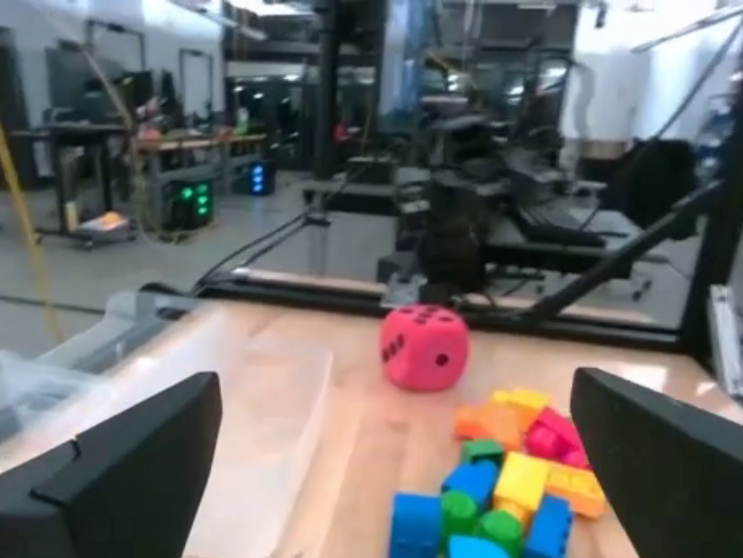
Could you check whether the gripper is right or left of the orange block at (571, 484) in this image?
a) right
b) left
b) left
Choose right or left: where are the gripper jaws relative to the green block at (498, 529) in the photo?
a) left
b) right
a) left
